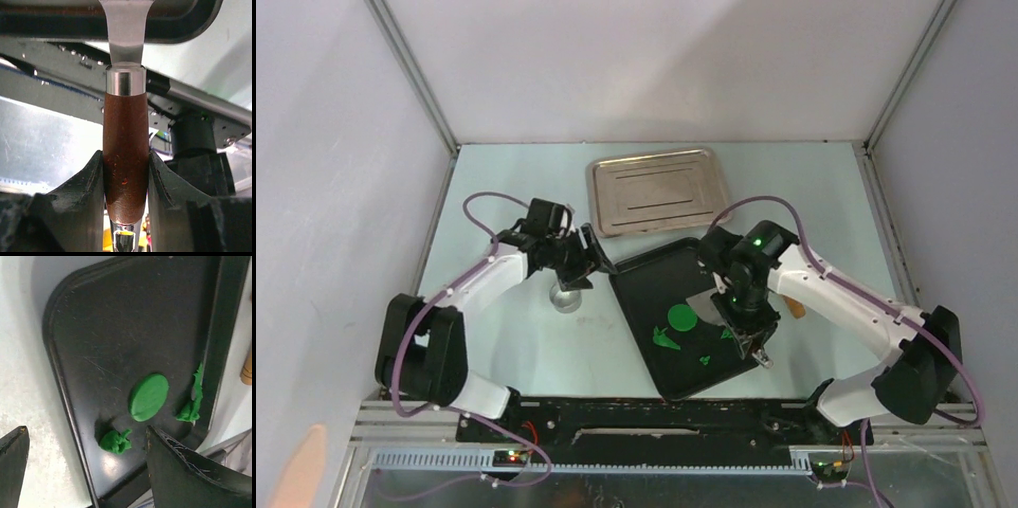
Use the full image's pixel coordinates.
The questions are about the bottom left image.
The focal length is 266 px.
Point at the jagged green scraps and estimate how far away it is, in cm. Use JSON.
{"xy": [115, 440], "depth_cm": 29.7}
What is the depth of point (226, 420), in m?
0.55
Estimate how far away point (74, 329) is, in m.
0.21
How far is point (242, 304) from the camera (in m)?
0.36
